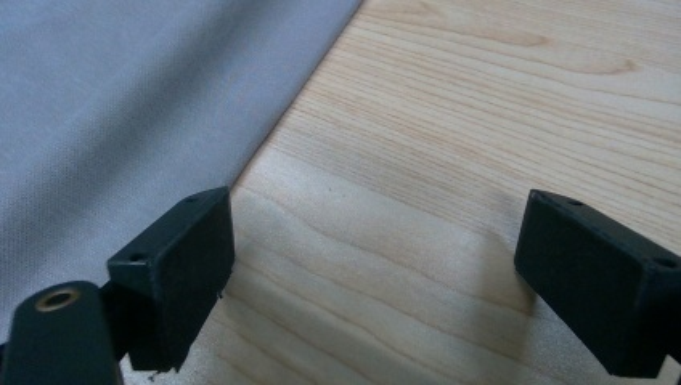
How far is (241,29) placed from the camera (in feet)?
0.485

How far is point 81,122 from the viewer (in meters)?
0.121

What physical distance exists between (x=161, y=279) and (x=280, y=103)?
8.4 cm

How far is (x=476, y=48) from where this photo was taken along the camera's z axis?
141mm

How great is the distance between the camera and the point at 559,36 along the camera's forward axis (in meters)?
0.144

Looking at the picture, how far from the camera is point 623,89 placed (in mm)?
131

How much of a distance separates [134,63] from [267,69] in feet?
0.168

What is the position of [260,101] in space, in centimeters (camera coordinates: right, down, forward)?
(-2.9, -3.3, 12.9)

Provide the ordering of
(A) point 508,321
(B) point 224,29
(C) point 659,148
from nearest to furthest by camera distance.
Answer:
(A) point 508,321 < (C) point 659,148 < (B) point 224,29

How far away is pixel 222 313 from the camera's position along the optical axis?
0.310 feet

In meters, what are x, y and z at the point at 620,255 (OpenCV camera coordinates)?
(0.050, 0.011, 0.061)

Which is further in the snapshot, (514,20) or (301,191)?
(514,20)

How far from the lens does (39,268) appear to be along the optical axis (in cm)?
10.1

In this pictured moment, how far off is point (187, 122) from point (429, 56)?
97 millimetres

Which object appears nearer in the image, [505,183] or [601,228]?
[601,228]

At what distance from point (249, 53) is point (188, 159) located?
2.09 inches

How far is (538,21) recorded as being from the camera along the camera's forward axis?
149 mm

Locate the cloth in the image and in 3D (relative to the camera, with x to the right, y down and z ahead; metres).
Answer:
[137, 103], at (-0.073, -0.032, 0.125)
